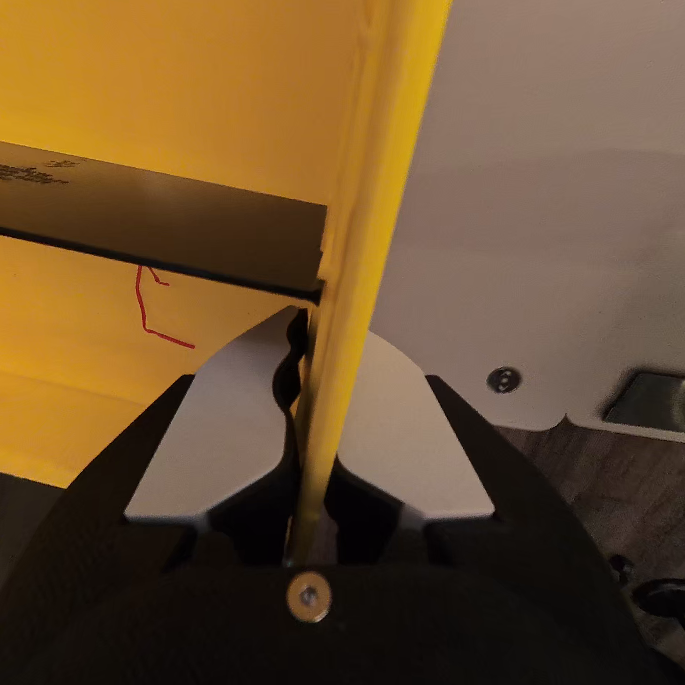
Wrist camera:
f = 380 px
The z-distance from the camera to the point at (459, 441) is 8.0 cm.
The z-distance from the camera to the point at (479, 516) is 6.7 cm.
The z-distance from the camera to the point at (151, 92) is 13.1 cm.
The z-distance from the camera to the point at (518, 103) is 30.0 cm.
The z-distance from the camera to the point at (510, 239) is 35.3 cm.
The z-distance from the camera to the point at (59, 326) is 18.7 cm.
